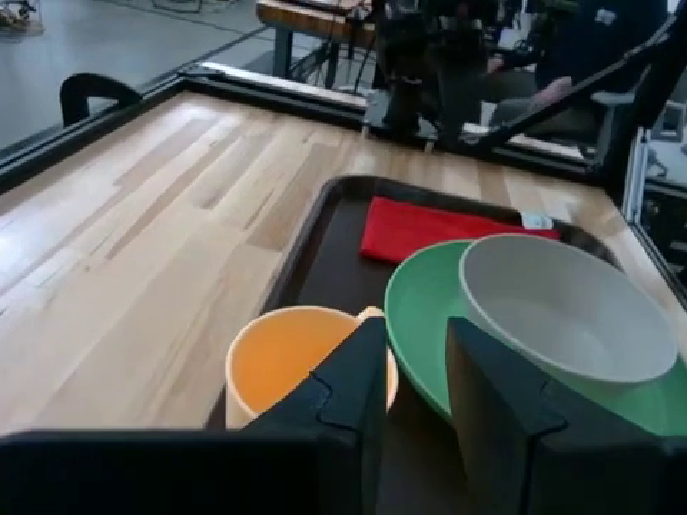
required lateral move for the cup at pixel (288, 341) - left
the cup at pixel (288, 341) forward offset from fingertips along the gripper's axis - 5.4 inches
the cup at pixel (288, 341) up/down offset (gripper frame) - 3.1 inches down
